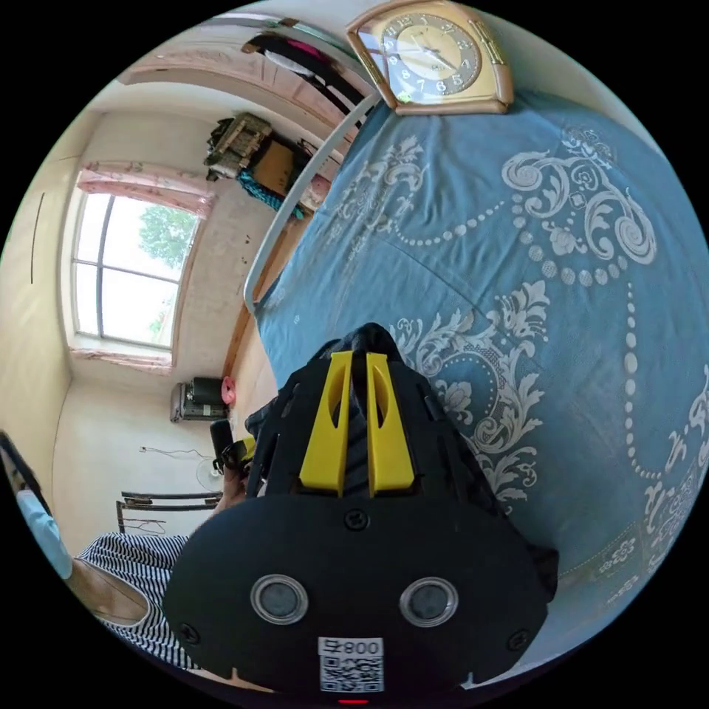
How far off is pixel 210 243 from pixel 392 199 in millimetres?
3064

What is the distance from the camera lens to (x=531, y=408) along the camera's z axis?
0.190 metres

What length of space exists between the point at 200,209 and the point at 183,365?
2.774 metres

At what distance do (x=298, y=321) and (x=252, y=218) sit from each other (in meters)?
2.787

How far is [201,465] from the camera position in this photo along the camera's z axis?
2.890 metres

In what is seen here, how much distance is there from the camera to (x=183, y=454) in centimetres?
281.9

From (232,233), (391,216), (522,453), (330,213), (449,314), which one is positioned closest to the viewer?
(522,453)

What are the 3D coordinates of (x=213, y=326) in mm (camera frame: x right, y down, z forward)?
(-2483, -596, 3036)

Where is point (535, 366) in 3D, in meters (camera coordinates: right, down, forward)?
(0.210, 0.007, 0.193)

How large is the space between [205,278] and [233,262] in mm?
498

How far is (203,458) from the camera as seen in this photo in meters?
2.990

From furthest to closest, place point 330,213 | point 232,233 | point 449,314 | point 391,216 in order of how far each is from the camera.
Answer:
point 232,233 > point 330,213 > point 391,216 > point 449,314

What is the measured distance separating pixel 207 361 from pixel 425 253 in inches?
169.26

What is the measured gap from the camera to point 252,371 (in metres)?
2.838

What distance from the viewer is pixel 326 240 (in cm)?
53.6

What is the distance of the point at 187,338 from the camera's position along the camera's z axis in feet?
9.525

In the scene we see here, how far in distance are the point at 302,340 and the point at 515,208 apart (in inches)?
21.49

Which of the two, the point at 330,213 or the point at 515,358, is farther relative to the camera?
the point at 330,213

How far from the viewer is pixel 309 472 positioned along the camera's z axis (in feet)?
0.202

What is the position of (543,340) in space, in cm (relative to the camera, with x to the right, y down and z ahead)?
(22.1, -2.4, 18.7)

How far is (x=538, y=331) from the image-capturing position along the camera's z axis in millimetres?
192

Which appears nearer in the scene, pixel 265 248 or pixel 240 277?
pixel 265 248

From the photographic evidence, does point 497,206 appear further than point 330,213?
No
